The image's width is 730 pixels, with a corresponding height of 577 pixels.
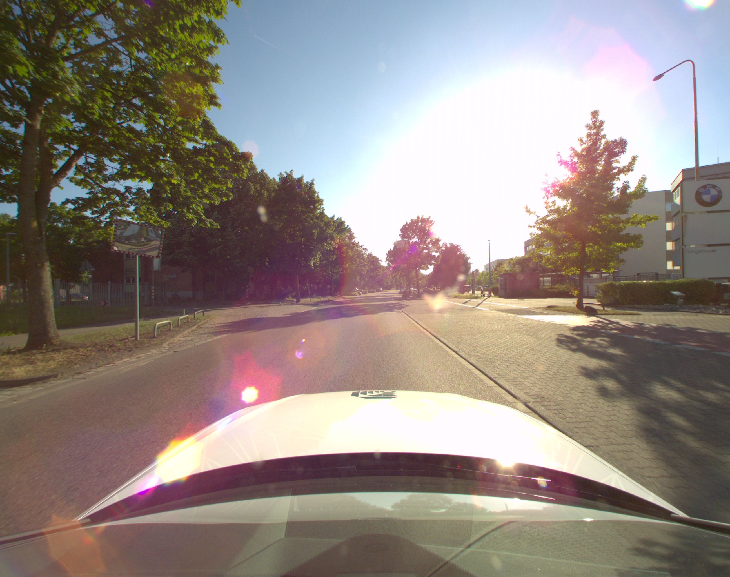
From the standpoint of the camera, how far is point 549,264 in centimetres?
1438

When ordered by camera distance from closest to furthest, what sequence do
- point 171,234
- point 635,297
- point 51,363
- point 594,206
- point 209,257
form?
point 51,363 → point 594,206 → point 635,297 → point 171,234 → point 209,257

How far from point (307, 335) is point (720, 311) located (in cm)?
1623

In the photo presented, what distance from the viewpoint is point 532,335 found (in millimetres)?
8029

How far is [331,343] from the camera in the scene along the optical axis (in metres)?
7.61

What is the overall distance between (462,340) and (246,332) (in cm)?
782

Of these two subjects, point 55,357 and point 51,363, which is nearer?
point 51,363

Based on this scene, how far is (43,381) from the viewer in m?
5.01

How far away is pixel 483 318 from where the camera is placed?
41.3ft

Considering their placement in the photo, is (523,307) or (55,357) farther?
(523,307)

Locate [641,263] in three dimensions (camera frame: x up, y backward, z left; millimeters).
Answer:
(4373, -52204, -51792)

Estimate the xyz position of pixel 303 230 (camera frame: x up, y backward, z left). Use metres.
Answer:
(5.20, -25.39, 6.23)

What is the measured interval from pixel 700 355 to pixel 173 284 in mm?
48695

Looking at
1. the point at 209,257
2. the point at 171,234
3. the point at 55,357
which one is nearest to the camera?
the point at 55,357

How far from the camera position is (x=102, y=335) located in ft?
29.7

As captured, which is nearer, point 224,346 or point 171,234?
point 224,346

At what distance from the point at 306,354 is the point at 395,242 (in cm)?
3192

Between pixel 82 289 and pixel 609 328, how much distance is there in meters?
33.1

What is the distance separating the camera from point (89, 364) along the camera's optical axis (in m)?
5.81

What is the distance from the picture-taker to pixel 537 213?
13.8m

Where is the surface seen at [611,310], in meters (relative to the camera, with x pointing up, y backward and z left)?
(-1.08, -12.43, -10.98)

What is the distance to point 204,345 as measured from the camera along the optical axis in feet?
26.9

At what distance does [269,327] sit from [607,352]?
11236 millimetres
